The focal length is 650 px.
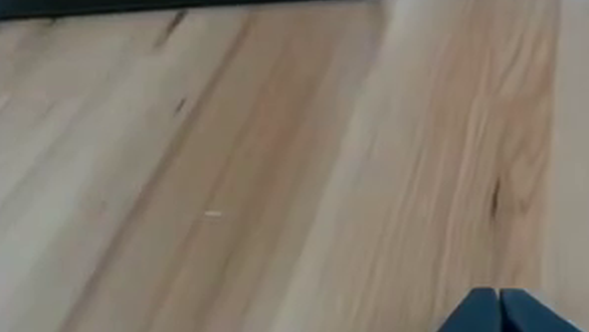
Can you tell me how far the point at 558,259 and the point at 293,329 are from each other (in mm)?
51

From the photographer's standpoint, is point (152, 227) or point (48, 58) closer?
point (152, 227)

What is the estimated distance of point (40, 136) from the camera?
0.478 feet

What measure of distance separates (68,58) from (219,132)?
0.043 metres

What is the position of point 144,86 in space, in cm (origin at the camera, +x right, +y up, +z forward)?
(-3.2, 1.7, 15.5)

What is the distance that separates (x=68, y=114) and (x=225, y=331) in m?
0.064

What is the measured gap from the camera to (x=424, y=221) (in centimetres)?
12.4

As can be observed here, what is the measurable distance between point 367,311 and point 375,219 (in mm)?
20

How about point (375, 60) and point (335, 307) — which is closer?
point (335, 307)

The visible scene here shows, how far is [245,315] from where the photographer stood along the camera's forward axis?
11.3 cm

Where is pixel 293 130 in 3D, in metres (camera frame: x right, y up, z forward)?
(0.000, 0.008, 0.143)

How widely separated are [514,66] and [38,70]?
0.360ft

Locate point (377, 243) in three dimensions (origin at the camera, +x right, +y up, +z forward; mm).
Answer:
(16, -15, 122)

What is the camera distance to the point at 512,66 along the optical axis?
155 millimetres

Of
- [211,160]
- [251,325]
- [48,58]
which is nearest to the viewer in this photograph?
[251,325]

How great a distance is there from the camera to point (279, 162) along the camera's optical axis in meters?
0.137

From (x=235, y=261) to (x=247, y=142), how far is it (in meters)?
0.030

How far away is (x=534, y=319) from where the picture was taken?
3.40 inches

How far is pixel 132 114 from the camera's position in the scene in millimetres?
149

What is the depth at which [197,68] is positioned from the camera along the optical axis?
0.159 metres

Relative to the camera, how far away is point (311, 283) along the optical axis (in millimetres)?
117

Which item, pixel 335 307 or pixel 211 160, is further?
pixel 211 160

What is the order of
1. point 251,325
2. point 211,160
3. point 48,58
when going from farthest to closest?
point 48,58 → point 211,160 → point 251,325
